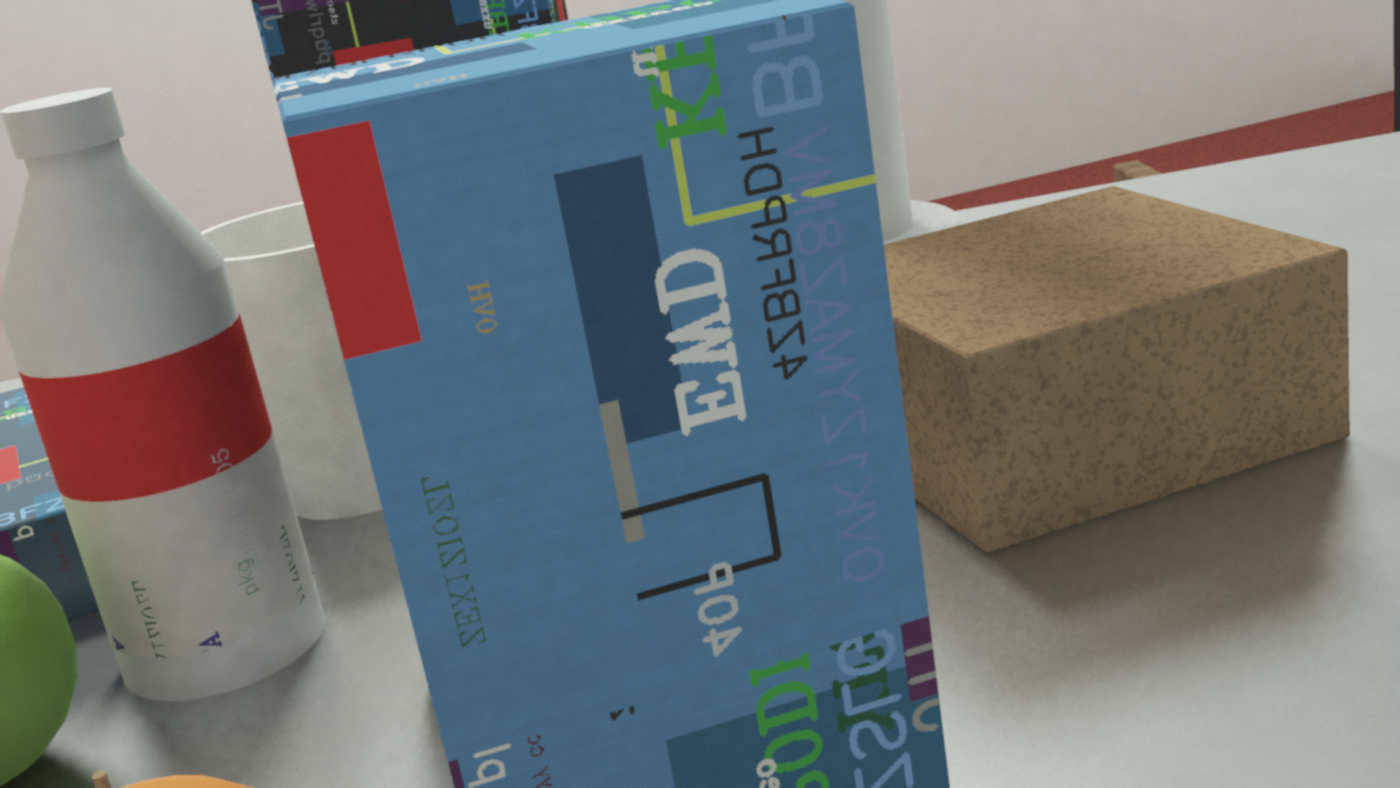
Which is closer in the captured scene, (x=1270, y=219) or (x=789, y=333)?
(x=789, y=333)

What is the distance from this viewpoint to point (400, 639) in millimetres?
467

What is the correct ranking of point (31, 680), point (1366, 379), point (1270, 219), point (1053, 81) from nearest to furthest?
1. point (31, 680)
2. point (1366, 379)
3. point (1270, 219)
4. point (1053, 81)

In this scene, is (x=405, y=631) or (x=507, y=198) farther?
(x=405, y=631)

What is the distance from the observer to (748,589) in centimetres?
29.8

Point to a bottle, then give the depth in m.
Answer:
[151,414], 0.423 m

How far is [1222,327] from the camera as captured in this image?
46.2 centimetres

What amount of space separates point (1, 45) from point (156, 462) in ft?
11.279

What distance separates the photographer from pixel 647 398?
280mm

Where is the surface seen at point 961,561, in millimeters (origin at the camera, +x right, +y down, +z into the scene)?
(79, 51, 456)

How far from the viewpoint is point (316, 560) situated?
20.98 inches

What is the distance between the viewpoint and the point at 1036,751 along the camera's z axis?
0.361m

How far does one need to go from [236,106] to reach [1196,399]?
3474 millimetres

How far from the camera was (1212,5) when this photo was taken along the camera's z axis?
4305mm

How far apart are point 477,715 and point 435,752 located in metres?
0.123

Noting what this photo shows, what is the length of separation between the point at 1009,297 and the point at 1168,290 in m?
0.048

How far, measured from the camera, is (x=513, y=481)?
277 mm

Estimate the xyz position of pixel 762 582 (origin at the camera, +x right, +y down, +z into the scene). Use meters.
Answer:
(0.012, 0.037, 0.298)
